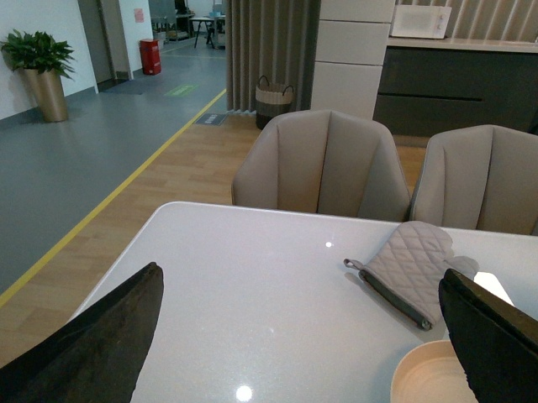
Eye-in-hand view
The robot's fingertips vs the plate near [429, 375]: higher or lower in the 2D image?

higher

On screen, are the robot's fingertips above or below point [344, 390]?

above

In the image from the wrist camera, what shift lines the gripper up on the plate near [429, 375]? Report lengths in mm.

right by 198 millimetres, then down by 334 millimetres

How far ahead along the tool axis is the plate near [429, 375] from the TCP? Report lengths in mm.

184 millimetres

